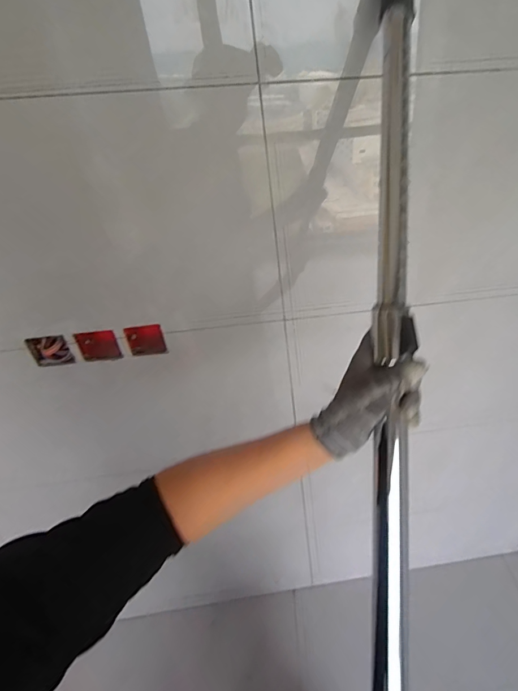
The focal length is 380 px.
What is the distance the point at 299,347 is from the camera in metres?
0.777

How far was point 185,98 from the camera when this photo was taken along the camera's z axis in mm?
516

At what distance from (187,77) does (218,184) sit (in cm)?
17.0

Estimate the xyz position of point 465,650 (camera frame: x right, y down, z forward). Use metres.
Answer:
(0.727, 1.044, 1.375)

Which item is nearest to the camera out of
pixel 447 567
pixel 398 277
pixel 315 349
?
pixel 398 277

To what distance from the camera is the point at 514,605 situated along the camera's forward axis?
1285 mm

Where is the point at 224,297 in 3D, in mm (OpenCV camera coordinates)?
(-63, -103, 771)

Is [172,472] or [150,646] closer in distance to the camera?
[172,472]

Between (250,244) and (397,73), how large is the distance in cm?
38.0

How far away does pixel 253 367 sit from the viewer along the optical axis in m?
0.830

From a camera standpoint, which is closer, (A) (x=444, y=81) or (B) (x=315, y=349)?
(A) (x=444, y=81)

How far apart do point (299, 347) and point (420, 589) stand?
1.317 metres

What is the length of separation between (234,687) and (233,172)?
5.237ft

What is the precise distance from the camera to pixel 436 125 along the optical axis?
1.753 feet

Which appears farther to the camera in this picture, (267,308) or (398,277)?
(267,308)

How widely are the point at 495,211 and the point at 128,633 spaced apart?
70.24 inches

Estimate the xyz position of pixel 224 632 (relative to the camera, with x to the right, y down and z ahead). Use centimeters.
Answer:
(-10.2, 100.1, 153.2)

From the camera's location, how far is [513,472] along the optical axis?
114.9 centimetres

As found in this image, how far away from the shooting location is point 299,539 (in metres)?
1.552

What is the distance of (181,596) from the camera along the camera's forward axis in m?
1.578

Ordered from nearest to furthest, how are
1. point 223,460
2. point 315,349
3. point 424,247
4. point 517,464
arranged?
point 223,460
point 424,247
point 315,349
point 517,464

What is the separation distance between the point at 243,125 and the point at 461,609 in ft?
5.787

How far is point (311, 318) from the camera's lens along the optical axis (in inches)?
29.50
